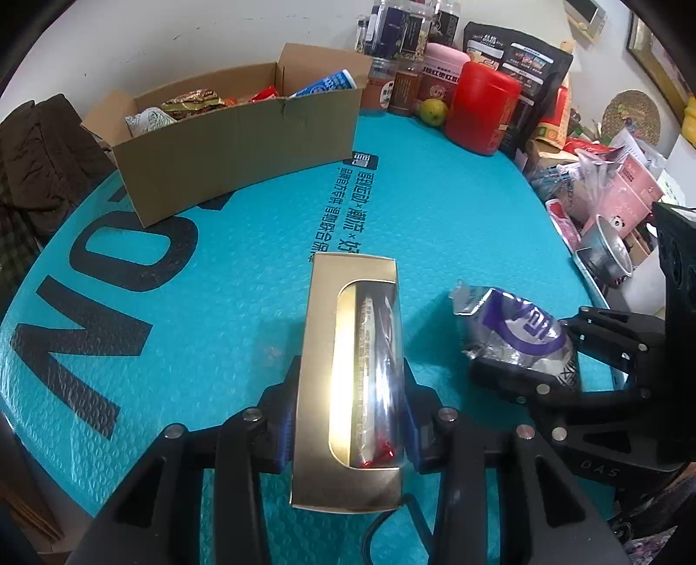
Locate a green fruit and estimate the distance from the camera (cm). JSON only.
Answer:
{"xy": [432, 110], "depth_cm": 36.4}

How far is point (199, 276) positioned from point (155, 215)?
0.088 metres

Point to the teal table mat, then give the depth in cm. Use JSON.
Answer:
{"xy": [243, 269], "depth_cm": 17.6}

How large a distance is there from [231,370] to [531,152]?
0.514 m

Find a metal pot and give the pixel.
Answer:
(608, 253)

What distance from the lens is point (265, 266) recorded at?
0.179 metres

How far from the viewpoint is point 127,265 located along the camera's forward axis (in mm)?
163

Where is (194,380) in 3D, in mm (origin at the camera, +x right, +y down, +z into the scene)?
(-88, 49, 130)

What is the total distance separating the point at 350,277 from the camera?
108 millimetres

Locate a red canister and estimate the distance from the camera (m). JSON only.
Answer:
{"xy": [482, 112], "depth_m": 0.298}

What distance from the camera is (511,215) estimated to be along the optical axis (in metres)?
0.267

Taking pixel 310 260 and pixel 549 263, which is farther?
pixel 549 263

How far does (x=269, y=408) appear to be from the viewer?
8.0 centimetres

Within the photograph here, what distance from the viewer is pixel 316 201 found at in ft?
0.735

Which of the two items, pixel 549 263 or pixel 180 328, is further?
pixel 549 263

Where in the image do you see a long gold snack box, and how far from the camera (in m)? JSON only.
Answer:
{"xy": [352, 347], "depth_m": 0.094}

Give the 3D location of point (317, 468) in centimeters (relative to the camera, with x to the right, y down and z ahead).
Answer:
(-0.9, 5.4, 7.0)

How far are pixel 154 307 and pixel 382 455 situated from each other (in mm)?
168

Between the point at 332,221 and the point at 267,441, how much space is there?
0.178 meters

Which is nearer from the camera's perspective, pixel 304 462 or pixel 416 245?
pixel 304 462

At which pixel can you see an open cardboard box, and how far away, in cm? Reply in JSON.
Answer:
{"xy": [235, 134], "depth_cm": 17.3}

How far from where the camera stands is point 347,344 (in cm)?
9.4

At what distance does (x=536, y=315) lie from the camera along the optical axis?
117 mm
